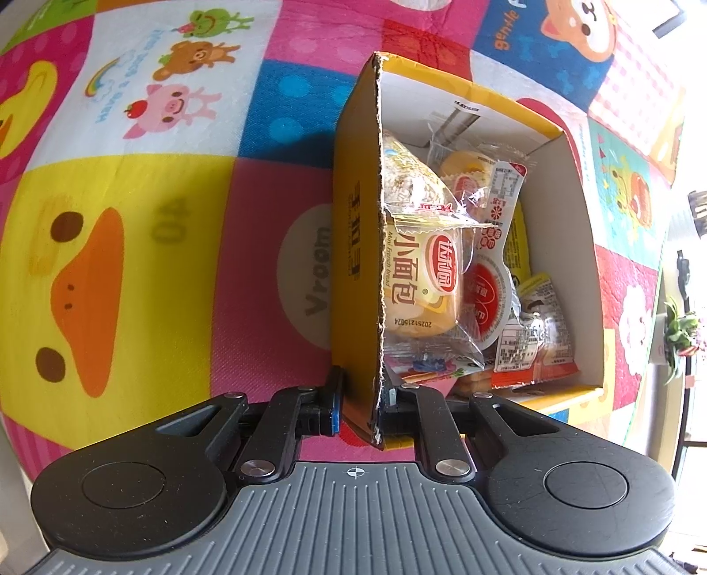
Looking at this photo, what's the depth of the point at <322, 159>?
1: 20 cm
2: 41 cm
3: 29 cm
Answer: 1
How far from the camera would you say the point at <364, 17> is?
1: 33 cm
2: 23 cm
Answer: 2
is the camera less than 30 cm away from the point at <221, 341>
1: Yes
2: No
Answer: 1
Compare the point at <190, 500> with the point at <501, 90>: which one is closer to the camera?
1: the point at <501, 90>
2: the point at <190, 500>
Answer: 2
